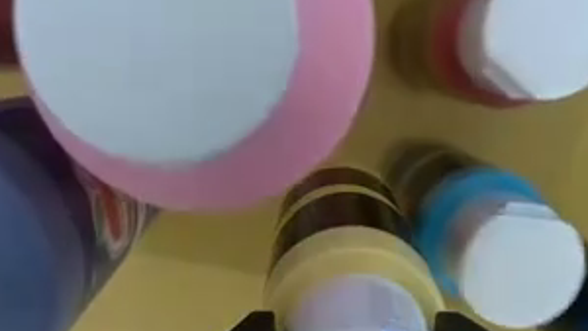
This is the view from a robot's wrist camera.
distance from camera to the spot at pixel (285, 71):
2.5 inches.
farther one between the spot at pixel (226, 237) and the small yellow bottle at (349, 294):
The spot at pixel (226, 237).
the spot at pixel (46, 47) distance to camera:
2.4 inches.
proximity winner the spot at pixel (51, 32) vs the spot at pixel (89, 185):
The spot at pixel (51, 32).
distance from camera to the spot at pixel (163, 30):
2.5 inches.
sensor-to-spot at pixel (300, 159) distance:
3.6 inches.
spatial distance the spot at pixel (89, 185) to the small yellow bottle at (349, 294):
1.8 inches.
